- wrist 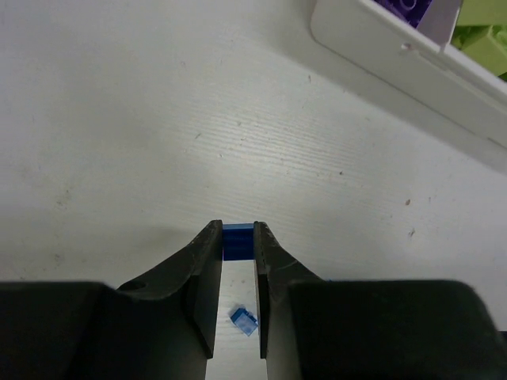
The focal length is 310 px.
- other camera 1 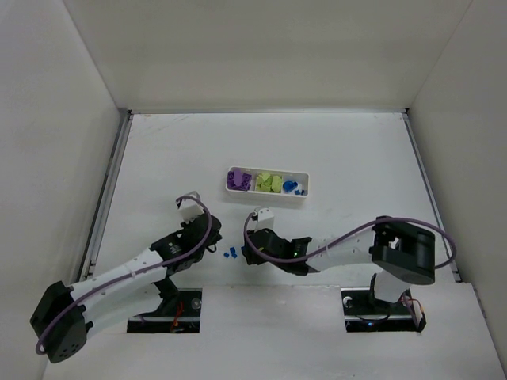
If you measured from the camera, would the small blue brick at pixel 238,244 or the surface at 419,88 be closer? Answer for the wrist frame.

the small blue brick at pixel 238,244

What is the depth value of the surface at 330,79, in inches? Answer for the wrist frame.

Maybe 9in.

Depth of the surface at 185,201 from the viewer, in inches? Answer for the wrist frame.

Roughly 8in from the viewpoint.

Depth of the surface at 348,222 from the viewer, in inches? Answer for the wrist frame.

The camera is 9in from the surface at 348,222.

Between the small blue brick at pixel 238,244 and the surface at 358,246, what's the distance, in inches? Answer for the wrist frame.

Estimated: 5in.

